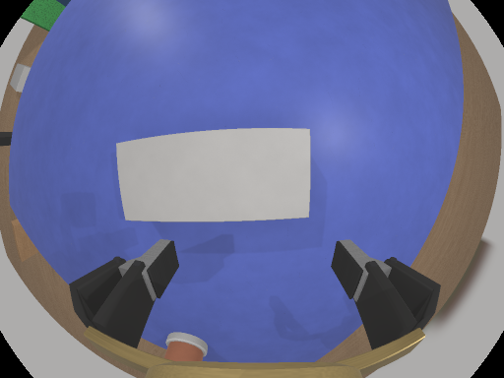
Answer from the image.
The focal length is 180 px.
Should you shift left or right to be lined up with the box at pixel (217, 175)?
left
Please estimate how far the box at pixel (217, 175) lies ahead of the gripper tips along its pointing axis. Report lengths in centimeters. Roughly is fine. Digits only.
6
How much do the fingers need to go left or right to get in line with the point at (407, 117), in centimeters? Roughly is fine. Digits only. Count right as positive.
25
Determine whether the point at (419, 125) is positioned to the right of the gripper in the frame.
yes
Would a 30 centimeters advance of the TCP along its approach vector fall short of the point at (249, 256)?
no
